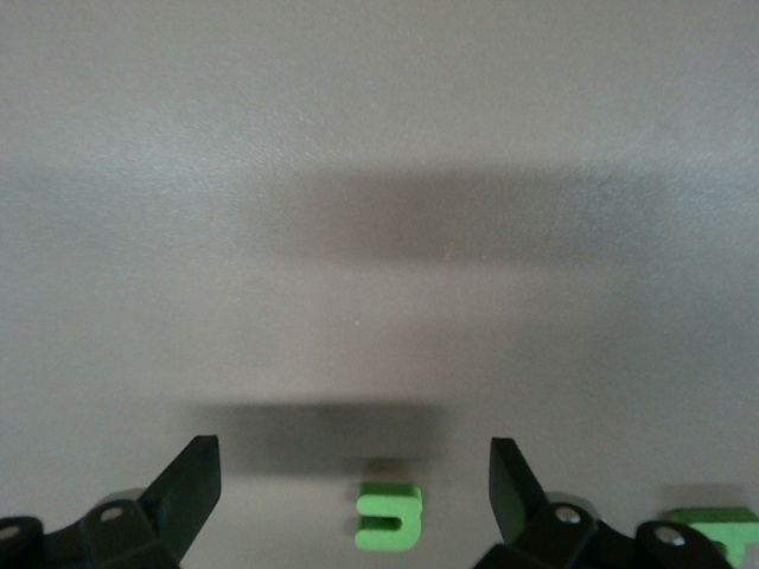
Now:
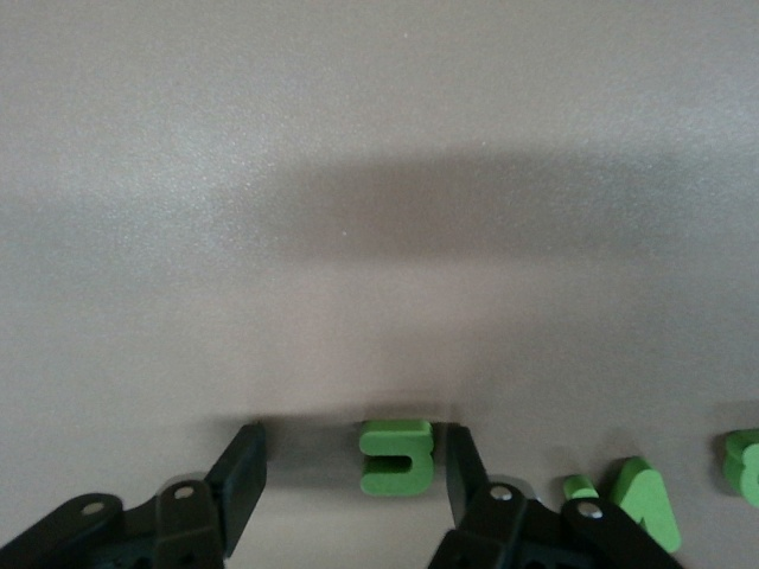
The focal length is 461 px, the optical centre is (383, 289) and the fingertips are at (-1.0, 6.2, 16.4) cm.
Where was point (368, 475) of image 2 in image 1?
[361, 532]
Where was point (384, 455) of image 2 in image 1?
[377, 516]
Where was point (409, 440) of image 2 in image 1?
[400, 504]
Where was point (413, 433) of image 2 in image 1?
[404, 498]
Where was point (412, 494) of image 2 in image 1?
[400, 550]
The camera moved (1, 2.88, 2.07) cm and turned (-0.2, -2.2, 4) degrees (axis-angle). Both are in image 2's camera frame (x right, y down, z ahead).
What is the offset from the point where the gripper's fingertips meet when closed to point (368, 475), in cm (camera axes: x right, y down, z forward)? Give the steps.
Match in image 1: (361, 532)
Lens distortion: small
With the camera's turn undone = (361, 532) rotated by (0.2, 2.2, -4) degrees = (396, 530)
Parallax in y = 530 - 475 = 55 px
Pixels from centre = 530 - 289 = 241 px
Depth = (focal length * move down - pixels from centre * move ahead) / parallax = (461 * 2.88 - 241 * 2.07) / 55 = (1327.68 - 498.87) / 55 = 828.81 / 55 = 15.1 cm
Right of the camera = (x - centre x) * depth / focal length = (368 - 383) * 15.1 / 461 = -0.5 cm
Down from the camera = (y - centre y) * depth / focal length = (475 - 289) * 15.1 / 461 = 6.1 cm
From the fingertips = (right, down, depth) - fingertips = (-0.5, 6.1, 15.1) - (-1.0, 6.2, 16.4) = (0.5, -0.1, -1.3) cm
If I closed now, would that point be between the fingertips? yes
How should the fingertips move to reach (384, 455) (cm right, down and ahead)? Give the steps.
Match in image 1: (377, 516)
Lens distortion: small
With the camera's turn undone = (377, 516) rotated by (0.2, 2.2, -4) degrees = (410, 513)
Parallax in y = 513 - 455 = 58 px
Pixels from centre = 513 - 289 = 224 px
Depth = (focal length * move down - pixels from centre * move ahead) / parallax = (461 * 2.88 - 224 * 2.07) / 58 = (1327.68 - 463.68) / 58 = 864 / 58 = 14.9 cm
Right of the camera = (x - centre x) * depth / focal length = (384 - 383) * 14.9 / 461 = 0.0 cm
Down from the camera = (y - centre y) * depth / focal length = (455 - 289) * 14.9 / 461 = 5.4 cm
From the fingertips = (right, down, depth) - fingertips = (0.0, 5.4, 14.9) - (-1.0, 6.2, 16.4) = (1.0, -0.8, -1.5) cm
If I closed now, would that point be between the fingertips? yes
